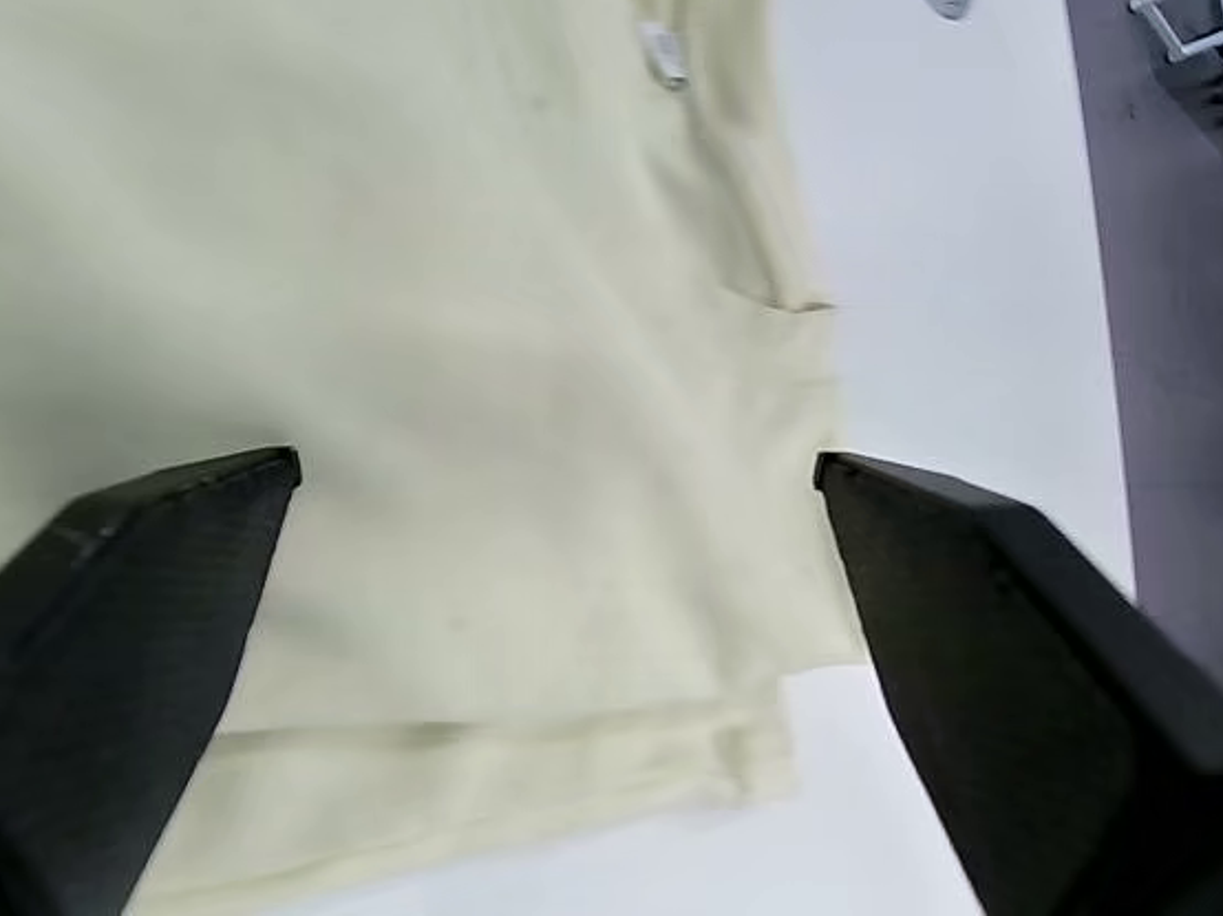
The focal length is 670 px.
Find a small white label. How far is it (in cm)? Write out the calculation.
Position in the image: (661, 43)
Endpoints: (655, 23), (676, 88)
Size in the image = sqrt((676 - 655)^2 + (88 - 23)^2) = 68 px
True size ≈ 1.8 cm
Depth = focal length * true size / size in the image = 670 * 1.8 / 68 = 17.7 cm
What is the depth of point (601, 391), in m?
0.155
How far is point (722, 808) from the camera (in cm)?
17.5
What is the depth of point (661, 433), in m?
0.168
